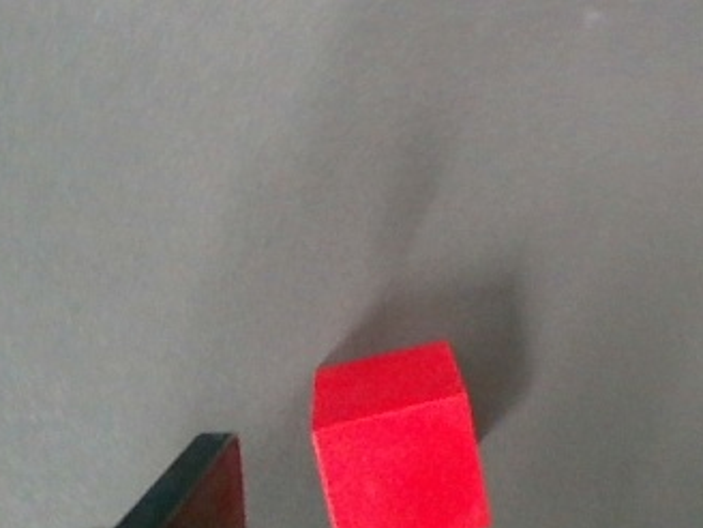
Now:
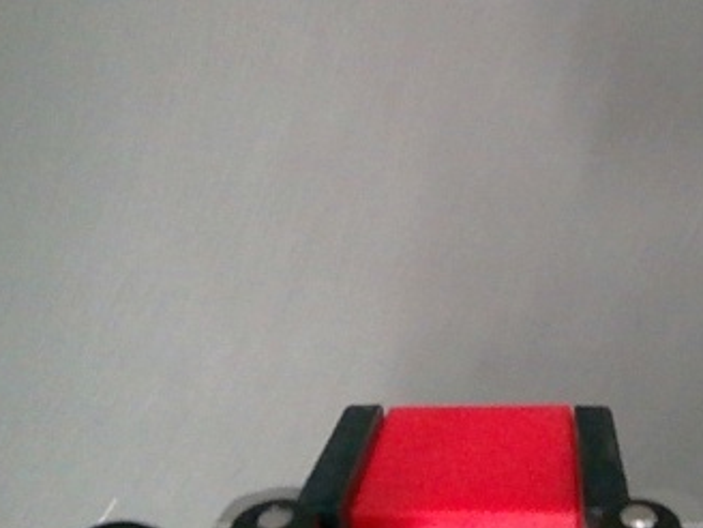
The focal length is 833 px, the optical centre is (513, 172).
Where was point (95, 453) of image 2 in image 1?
out of view
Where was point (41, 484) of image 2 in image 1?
out of view
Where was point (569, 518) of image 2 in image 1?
moved
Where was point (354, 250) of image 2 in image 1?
out of view
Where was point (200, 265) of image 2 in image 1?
out of view
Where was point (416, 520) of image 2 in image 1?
moved
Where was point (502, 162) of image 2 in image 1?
out of view
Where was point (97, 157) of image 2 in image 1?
out of view
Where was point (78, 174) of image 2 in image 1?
out of view
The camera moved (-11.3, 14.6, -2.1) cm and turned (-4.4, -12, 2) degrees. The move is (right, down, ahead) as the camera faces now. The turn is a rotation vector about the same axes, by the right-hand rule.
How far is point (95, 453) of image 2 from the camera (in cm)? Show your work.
Match in image 1: out of view, so can't triangulate
Estimated depth ≈ 27.6 cm
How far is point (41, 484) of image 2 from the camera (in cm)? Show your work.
Match in image 1: out of view, so can't triangulate
Estimated depth ≈ 27.8 cm
